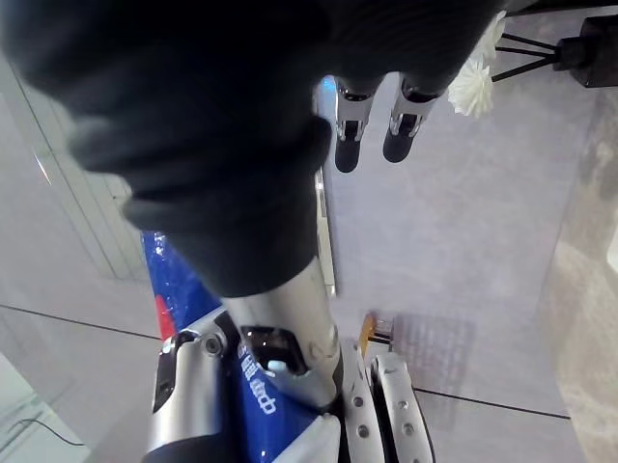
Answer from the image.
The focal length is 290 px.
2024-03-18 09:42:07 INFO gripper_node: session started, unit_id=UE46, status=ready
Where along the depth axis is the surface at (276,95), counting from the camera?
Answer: It's about 0.051 m away.
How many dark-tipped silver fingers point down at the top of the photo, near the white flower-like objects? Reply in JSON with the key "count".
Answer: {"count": 2}
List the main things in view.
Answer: Robot hand, blue package, white flower-like objects on black sticks, grey tiled surface
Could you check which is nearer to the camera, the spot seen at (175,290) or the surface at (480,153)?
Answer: It's the spot seen at (175,290).
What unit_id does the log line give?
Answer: The log line gives the unit_id as UE46.
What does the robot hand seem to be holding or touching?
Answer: A shiny blue package with white writing
